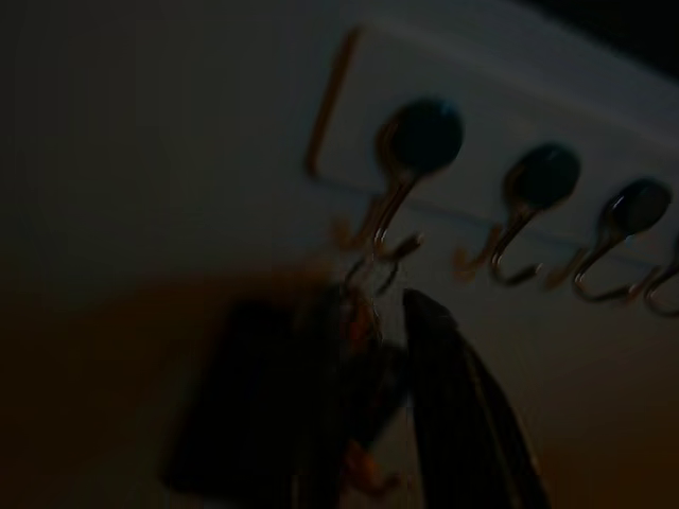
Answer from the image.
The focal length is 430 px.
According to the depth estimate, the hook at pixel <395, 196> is 13 centimeters from the camera.
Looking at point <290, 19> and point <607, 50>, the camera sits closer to point <290, 19>.
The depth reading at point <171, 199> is 12 centimeters.
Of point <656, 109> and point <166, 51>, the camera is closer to point <166, 51>.
